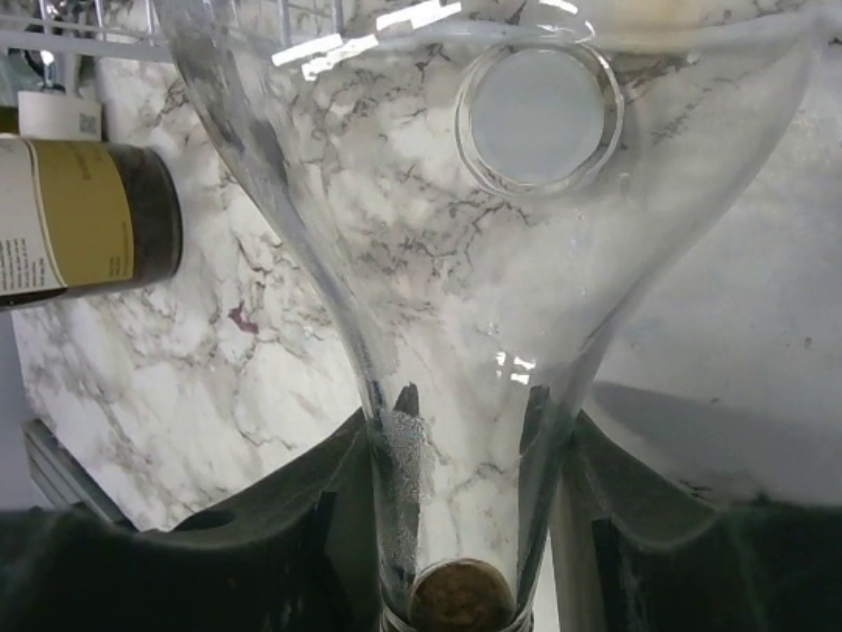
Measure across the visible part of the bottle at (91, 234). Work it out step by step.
Actual size ≈ 7.1 cm
Opposite edges: (91, 142), (91, 293)
Size in the image = 293 - 142 = 151 px
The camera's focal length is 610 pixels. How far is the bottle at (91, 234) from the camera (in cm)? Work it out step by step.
Distance from the camera = focal length · actual size / size in the image = 610 · 7.1 / 151 = 28.7 cm
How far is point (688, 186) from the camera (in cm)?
13.1
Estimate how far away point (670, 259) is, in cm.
13.6
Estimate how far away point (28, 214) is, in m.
0.253
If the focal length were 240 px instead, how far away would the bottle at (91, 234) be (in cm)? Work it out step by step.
Distance from the camera = focal length · actual size / size in the image = 240 · 7.1 / 151 = 11.3 cm
